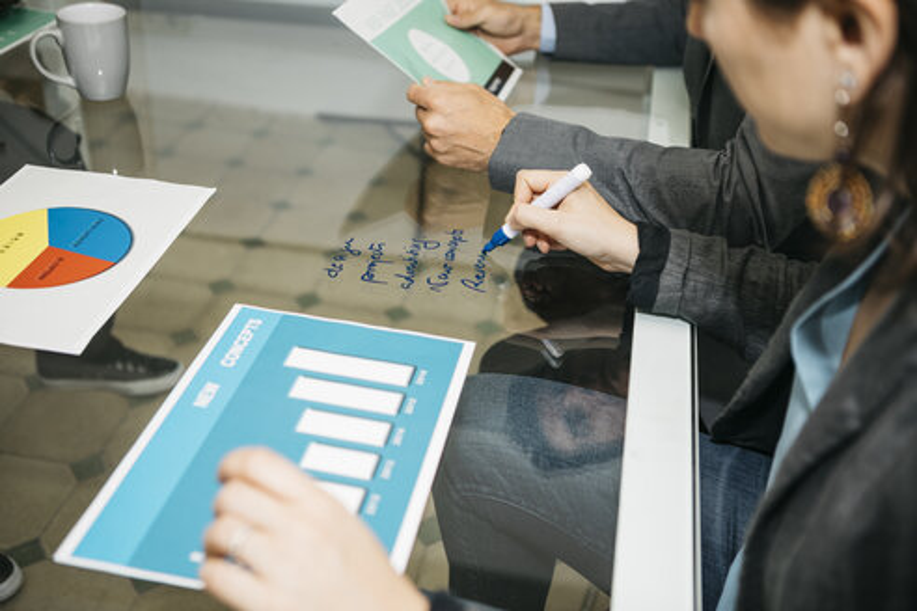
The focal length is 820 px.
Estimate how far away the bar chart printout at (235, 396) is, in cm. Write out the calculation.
Edges: (53, 553), (412, 550)
Actual size ~ 28.8 cm
Size in the image = sqrt((412 - 53)**2 + (553 - 550)**2) = 359 px
Distance = focal length * actual size / size in the image = 820 * 28.8 / 359 = 65.8 cm
